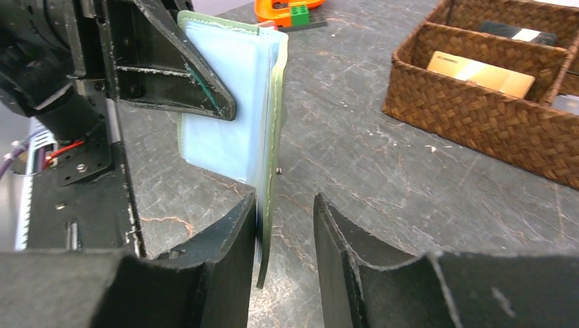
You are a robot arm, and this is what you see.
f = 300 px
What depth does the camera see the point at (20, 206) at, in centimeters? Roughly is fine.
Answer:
36
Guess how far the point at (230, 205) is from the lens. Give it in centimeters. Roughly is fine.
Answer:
33
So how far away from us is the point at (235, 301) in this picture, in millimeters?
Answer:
88
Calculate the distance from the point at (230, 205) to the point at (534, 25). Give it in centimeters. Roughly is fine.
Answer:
43
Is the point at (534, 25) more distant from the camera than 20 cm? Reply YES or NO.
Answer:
YES.
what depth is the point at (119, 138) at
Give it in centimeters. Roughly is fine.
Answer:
42
